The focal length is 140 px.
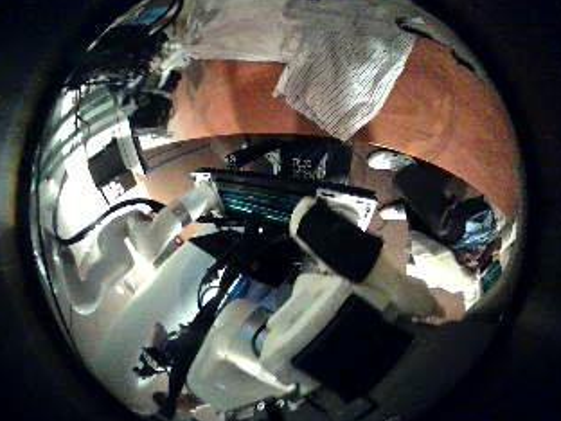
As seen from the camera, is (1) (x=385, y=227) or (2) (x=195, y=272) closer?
(2) (x=195, y=272)

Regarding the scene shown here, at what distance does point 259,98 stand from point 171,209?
38.6 cm

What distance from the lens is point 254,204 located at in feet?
1.343

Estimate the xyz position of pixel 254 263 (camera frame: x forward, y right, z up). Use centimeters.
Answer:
(35.8, -7.2, -14.7)

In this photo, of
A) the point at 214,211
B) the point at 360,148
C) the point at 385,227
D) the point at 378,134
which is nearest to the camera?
the point at 378,134

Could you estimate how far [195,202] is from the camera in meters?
0.397

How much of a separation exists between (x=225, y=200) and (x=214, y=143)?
3.517ft

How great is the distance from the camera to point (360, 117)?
119mm

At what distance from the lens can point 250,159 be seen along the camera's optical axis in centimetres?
46.2

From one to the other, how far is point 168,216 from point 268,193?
0.312 m

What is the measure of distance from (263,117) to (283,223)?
287 millimetres

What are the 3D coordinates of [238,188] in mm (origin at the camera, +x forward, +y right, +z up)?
(399, -129, 68)

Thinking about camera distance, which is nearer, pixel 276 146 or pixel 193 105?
pixel 193 105

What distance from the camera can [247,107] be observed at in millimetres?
193

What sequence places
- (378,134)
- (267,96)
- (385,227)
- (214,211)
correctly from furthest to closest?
(385,227), (214,211), (267,96), (378,134)

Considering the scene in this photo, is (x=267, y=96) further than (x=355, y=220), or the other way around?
(x=355, y=220)

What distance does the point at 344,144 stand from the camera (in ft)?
1.734

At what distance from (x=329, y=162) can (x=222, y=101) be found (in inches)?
20.55

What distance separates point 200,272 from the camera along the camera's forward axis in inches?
28.50

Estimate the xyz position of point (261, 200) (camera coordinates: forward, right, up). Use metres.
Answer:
(0.387, -0.054, 0.028)

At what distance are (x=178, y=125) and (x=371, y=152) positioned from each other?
973mm

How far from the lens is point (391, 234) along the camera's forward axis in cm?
96.5

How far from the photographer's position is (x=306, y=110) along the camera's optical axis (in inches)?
5.44
